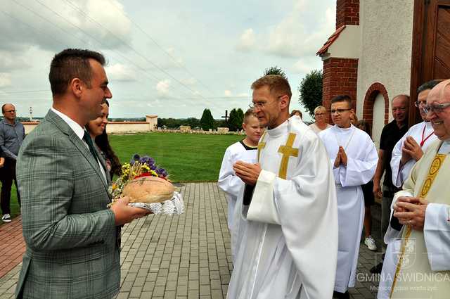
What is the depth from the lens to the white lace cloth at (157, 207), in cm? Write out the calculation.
Opposite edges: (129, 204), (178, 192)
Physical size across the view: about 28.8 cm
Apparent size = sqrt((178 - 129)^2 + (204 - 192)^2) = 50 px
Focal length: about 330 px
Depth = focal length * physical size / apparent size = 330 * 28.8 / 50 = 190.1 cm
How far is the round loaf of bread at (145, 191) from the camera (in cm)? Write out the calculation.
Opposite edges: (122, 189), (175, 189)
Physical size across the view: about 29.6 cm
Apparent size = 175 - 122 = 53 px
Depth = focal length * physical size / apparent size = 330 * 29.6 / 53 = 184.3 cm
